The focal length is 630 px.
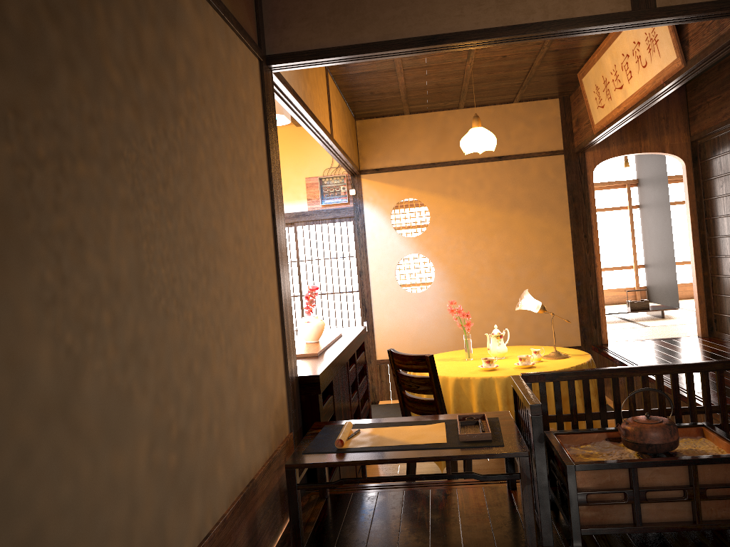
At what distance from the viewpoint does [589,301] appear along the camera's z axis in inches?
258

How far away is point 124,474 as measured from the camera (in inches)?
53.8

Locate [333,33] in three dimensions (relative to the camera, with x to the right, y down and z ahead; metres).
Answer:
(-0.15, -1.02, 2.92)

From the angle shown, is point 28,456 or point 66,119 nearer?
point 28,456

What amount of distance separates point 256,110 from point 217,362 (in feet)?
4.00

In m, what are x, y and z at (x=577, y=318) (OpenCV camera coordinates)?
(2.21, 0.65, 6.57)

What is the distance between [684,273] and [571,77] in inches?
413

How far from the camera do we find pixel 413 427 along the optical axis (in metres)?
2.64

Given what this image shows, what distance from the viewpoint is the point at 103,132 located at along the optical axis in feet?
4.61

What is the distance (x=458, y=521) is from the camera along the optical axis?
2489 mm

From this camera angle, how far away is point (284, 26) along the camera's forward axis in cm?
294

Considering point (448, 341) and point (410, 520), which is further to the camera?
point (448, 341)

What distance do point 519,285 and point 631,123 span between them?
203cm

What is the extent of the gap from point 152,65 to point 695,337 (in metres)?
6.32

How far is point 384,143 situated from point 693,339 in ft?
12.3

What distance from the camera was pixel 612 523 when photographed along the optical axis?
2.16 meters

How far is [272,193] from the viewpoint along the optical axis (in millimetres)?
2862

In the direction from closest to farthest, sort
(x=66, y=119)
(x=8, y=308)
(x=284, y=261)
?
(x=8, y=308), (x=66, y=119), (x=284, y=261)

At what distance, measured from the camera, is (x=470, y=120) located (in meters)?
6.69

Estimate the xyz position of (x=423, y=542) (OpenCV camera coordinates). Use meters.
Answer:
(0.22, 1.06, 2.33)

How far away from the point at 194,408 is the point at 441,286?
201 inches

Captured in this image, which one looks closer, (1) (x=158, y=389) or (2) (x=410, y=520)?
(1) (x=158, y=389)

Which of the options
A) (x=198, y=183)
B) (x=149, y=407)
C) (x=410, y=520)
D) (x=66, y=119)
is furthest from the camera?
(x=410, y=520)
